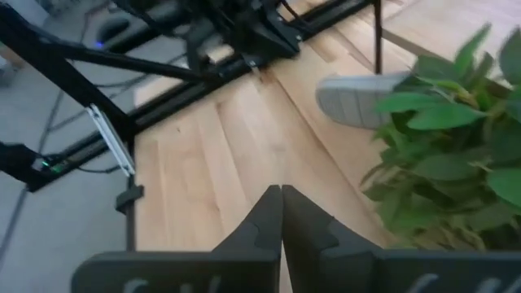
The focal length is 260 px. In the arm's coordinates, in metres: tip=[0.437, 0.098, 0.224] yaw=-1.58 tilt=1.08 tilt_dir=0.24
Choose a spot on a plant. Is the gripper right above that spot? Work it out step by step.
Plant: pixel (444, 190)
Spot straight below the gripper: (359, 291)
Gap right in the picture ≈ 0.078 m
Gap up in the picture ≈ 0.030 m
Picture right, in the arm's axes = (cos(yaw), sin(yaw)) = (cos(-1.58), sin(-1.58)) = (-0.009, -1.000)
Picture up, in the arm's axes = (-sin(yaw), cos(yaw)) = (1.000, -0.009)
Move = gap right * picture right + gap up * picture up = 0.078 * (-0.009, -1.000) + 0.030 * (1.000, -0.009) = (0.029, -0.078) m
New position = tip + move = (0.437, 0.098) + (0.029, -0.078) = (0.466, 0.020) m
Distance to move = sqrt(0.029^2 + (-0.078)^2) = 0.083 m
Lined up (within 0.02 m)? 0.083 >= 0.02, so no
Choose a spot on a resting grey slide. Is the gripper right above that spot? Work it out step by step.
Resting grey slide: pixel (350, 94)
Spot straight below the gripper: (359, 291)
Gap right in the picture ≈ 0.046 m, ignoring height (the point only appears left of the landing spot because of the viewpoint)
Gap up in the picture ≈ 0.209 m
Picture right, in the arm's axes = (cos(yaw), sin(yaw)) = (cos(-1.58), sin(-1.58)) = (-0.009, -1.000)
Picture up, in the arm's axes = (-sin(yaw), cos(yaw)) = (1.000, -0.009)
Move = gap right * picture right + gap up * picture up = 0.046 * (-0.009, -1.000) + 0.209 * (1.000, -0.009) = (0.209, -0.048) m
New position = tip + move = (0.437, 0.098) + (0.209, -0.048) = (0.646, 0.050) m
Distance to move = sqrt(0.209^2 + (-0.048)^2) = 0.214 m
Lined up (within 0.02 m)? 0.214 >= 0.02, so no
